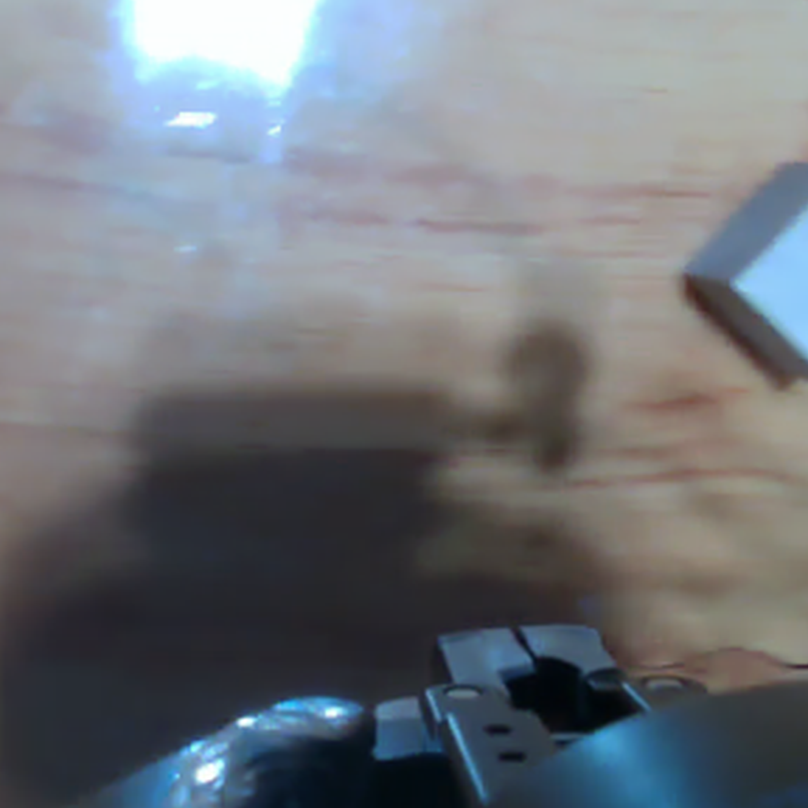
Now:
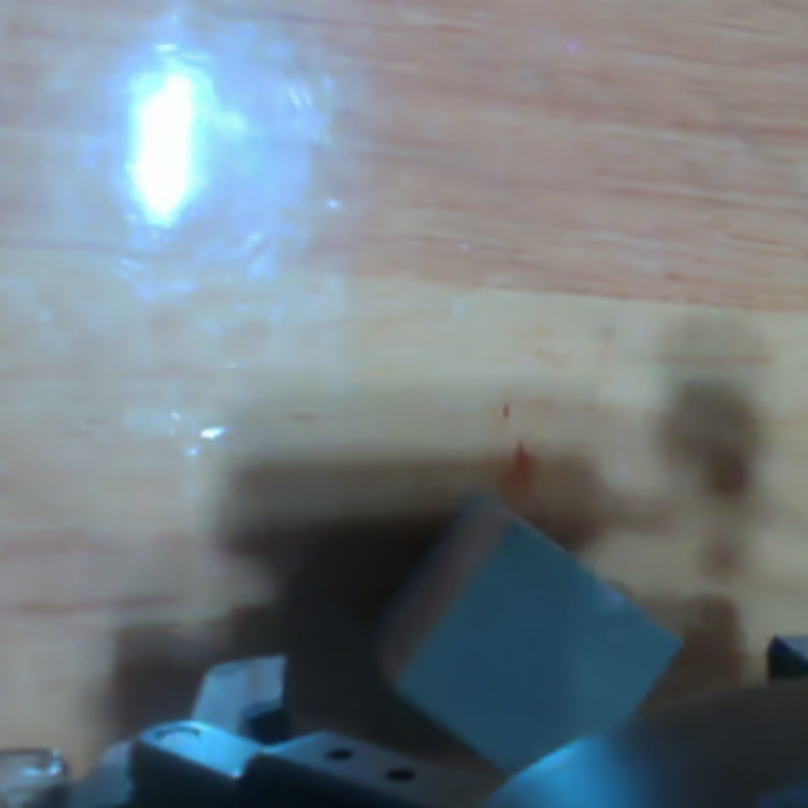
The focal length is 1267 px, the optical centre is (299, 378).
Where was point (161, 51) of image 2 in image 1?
out of view
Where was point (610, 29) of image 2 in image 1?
out of view
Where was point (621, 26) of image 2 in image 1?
out of view
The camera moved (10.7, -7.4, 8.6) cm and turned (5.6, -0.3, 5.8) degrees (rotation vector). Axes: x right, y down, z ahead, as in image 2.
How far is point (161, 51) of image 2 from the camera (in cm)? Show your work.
In image 1: out of view, so can't triangulate
Depth by eye ≈ 32.6 cm
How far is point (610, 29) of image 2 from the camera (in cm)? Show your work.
In image 1: out of view, so can't triangulate
Depth by eye ≈ 33.4 cm
